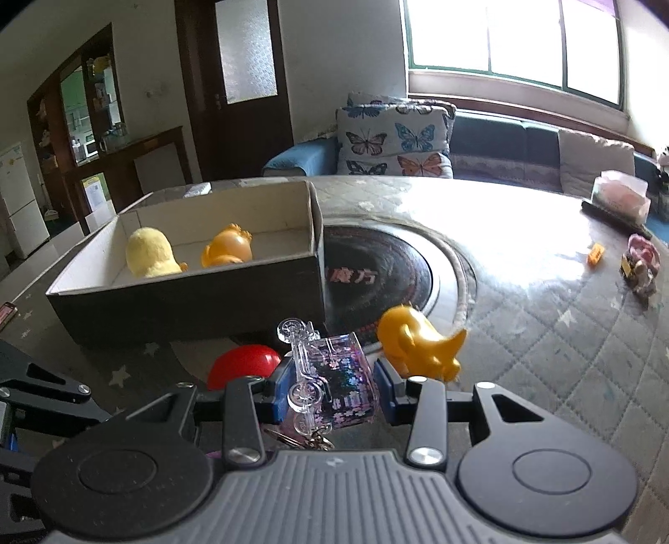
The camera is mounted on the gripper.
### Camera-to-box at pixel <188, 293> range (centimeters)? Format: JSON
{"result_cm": 22.4}

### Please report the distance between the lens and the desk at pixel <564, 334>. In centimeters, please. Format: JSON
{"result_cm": 21.9}

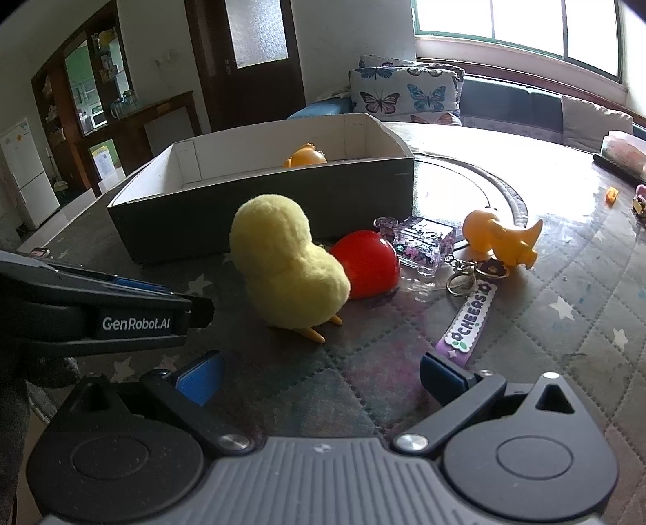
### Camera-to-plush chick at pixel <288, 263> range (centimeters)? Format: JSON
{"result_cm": 15.5}

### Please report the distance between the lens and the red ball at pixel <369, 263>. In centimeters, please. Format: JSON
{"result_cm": 20.2}

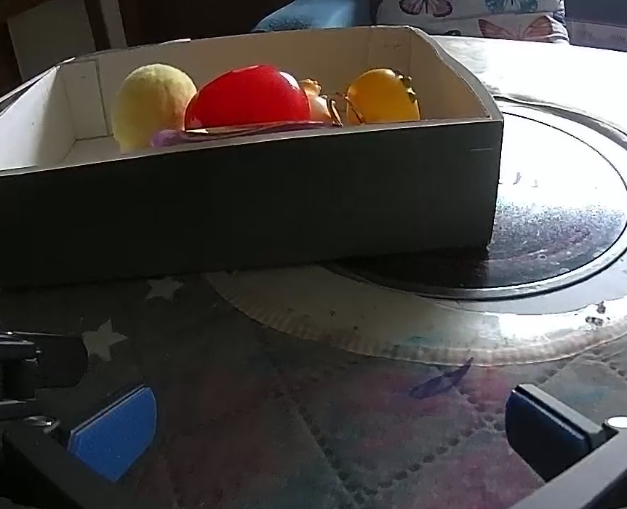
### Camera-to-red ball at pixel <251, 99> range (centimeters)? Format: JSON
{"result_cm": 24.2}

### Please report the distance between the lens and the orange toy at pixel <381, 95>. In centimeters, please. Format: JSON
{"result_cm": 26.2}

